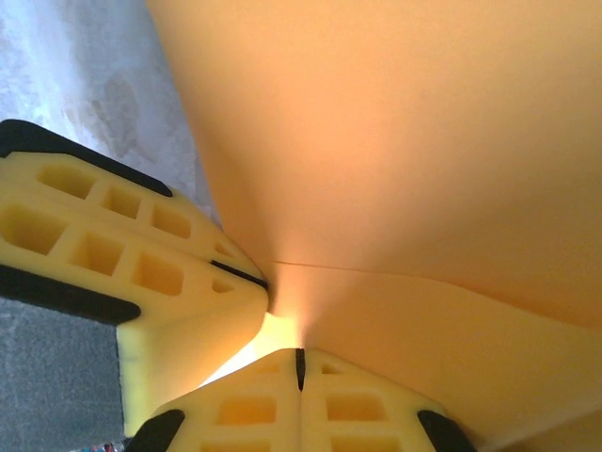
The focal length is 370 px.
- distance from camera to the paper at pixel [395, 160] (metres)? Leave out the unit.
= 0.059
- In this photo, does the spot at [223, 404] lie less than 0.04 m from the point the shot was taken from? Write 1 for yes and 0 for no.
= 0
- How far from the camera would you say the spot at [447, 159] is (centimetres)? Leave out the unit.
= 5.3
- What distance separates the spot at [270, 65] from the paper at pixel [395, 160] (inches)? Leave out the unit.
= 1.2
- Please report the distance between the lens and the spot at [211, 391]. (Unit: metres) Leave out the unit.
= 0.070
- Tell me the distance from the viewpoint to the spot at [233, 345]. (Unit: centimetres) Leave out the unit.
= 9.0
